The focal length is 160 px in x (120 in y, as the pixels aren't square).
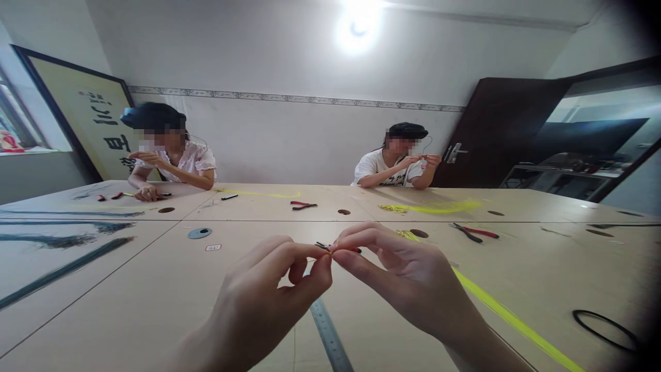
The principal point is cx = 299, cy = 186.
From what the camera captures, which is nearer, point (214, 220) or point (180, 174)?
point (214, 220)

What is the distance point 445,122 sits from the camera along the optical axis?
75.85 inches

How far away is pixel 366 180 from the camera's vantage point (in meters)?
1.042

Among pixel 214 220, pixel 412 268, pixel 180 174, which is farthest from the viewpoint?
pixel 180 174

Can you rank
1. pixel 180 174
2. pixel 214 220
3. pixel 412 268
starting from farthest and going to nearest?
1. pixel 180 174
2. pixel 214 220
3. pixel 412 268

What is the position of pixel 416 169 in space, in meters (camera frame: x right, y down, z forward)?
(0.822, -0.158, 1.144)

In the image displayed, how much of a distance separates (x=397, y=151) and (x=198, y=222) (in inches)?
46.12

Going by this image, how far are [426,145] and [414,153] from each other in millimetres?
96

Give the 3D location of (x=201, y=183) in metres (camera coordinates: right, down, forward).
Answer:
(-0.521, -0.020, 0.868)

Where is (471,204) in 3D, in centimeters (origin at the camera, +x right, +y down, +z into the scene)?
(91.3, 12.5, 86.5)

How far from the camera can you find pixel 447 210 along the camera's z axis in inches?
30.16

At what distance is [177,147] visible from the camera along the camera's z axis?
805 mm

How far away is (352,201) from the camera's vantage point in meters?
0.827

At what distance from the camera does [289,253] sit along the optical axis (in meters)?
0.114

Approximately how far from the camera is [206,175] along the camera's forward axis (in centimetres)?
90.2

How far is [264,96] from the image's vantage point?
171.9 cm

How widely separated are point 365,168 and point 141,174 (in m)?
1.385

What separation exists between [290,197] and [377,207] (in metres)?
0.419

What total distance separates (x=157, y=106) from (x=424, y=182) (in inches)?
59.38

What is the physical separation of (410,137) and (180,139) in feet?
4.227

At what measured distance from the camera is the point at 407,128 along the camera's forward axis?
97.8 cm
